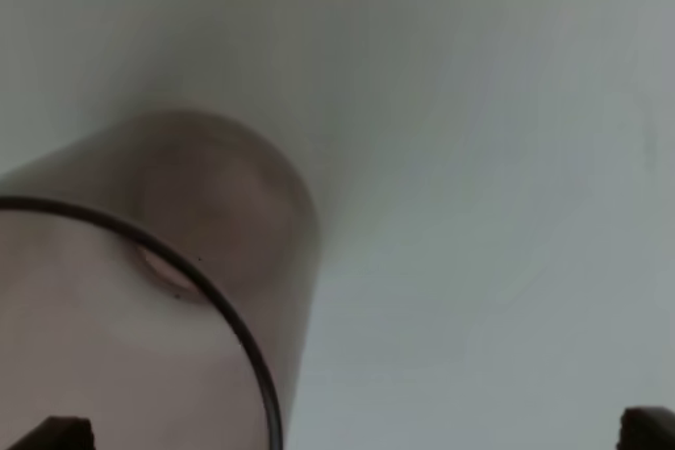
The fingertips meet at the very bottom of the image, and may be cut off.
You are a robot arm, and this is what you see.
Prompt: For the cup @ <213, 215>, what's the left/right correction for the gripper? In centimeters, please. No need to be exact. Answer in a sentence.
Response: The lateral offset of the cup @ <213, 215> from the gripper fingertips is 3 cm to the left.

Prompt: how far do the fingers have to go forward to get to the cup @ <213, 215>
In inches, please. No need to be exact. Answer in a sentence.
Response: In the pointing direction, the distance still to close between the jaws and the cup @ <213, 215> is 2 in.

